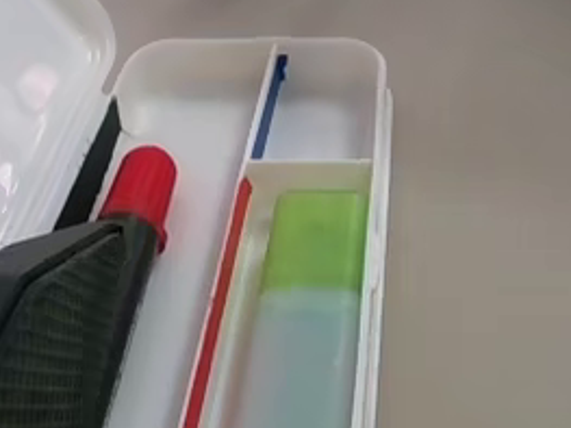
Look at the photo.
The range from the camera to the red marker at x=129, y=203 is 10 inches.
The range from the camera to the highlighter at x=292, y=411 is 8 inches.
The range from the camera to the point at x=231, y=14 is 13 inches.
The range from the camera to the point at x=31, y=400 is 3 inches.
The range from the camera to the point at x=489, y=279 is 9 inches.
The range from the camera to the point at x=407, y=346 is 9 inches.
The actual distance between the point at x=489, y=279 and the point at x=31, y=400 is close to 7 inches.
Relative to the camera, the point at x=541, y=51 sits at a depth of 12 inches.
